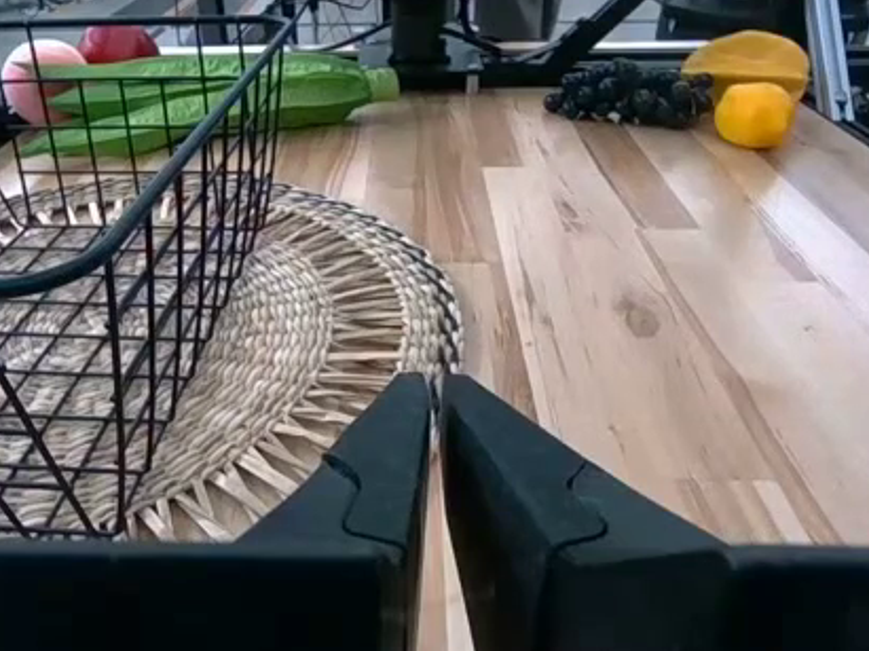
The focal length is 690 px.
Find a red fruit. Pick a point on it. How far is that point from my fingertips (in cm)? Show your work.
Where the fingertips would meet: pixel (444, 408), depth ≈ 11.0 cm
Red fruit: pixel (119, 41), depth ≈ 64.8 cm
Ahead = object depth - fingertip depth = 64.8 - 11.0 = 53.8 cm
Right of the fingertips ≈ -25.9 cm
Down from the fingertips ≈ -25.5 cm
Straight-line distance = √(ahead² + right² + down²) = √(53.8² + (-25.9)² + (-25.5)²) = 64.9 cm
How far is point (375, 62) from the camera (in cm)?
70.2
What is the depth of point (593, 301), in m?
0.38
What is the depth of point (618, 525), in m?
0.06
